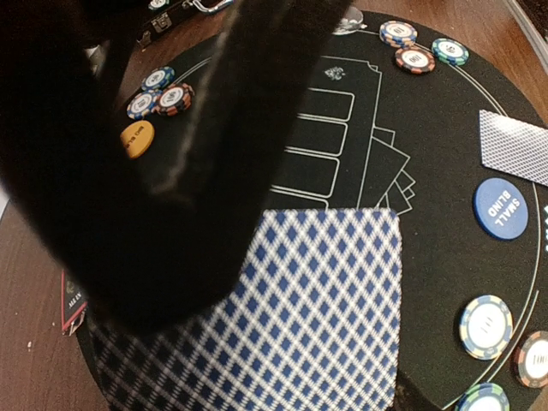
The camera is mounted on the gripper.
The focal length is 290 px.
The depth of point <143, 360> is 43 millimeters.
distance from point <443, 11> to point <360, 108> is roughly 232 millimeters
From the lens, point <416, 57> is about 231 millimeters away.
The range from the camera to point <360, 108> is 226 millimeters.
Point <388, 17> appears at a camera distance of 274 millimeters.
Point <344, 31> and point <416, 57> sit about 89 millimeters from each other.
